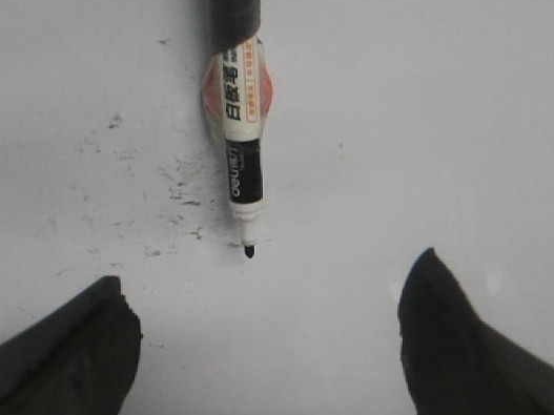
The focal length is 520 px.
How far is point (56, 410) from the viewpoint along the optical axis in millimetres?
84

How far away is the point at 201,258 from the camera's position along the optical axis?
0.841 ft

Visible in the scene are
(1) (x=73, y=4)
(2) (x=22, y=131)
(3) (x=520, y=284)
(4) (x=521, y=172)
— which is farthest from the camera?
(3) (x=520, y=284)

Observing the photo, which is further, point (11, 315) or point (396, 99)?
point (11, 315)

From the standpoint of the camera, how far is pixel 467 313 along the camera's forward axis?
0.10 metres

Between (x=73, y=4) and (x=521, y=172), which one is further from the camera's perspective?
(x=521, y=172)

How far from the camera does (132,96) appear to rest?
0.22 metres

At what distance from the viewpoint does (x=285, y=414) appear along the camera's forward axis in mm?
299

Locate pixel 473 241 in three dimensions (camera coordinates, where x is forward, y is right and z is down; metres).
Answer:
(0.263, 0.099, 0.017)

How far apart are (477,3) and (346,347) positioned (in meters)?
0.18

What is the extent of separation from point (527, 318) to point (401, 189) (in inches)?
4.28

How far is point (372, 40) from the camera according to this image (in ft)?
0.71

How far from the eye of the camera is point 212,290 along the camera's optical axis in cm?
26.4

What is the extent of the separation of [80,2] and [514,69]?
0.600ft

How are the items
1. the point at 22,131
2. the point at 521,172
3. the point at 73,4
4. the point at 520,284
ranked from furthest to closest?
1. the point at 520,284
2. the point at 521,172
3. the point at 22,131
4. the point at 73,4

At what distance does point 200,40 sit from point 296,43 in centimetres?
4.0

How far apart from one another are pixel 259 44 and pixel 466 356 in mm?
145

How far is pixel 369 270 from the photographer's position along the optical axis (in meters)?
0.27

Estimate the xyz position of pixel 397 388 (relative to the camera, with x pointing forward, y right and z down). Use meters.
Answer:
(0.297, 0.068, 0.102)

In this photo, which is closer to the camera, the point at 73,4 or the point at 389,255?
the point at 73,4

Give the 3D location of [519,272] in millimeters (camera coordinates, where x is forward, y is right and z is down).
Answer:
(273, 126, 34)

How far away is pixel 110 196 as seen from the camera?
0.24 meters

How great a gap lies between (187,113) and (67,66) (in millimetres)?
52
